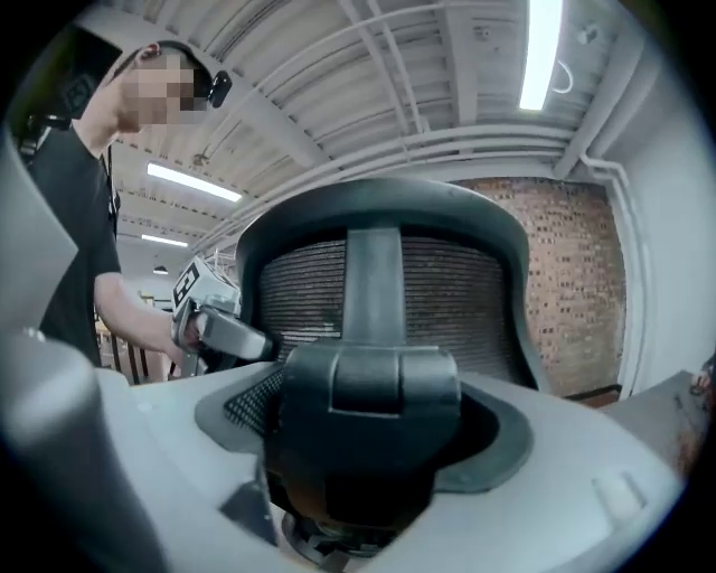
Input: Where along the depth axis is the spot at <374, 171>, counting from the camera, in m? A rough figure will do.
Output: 1.97
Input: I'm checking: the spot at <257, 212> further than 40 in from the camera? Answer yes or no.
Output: Yes
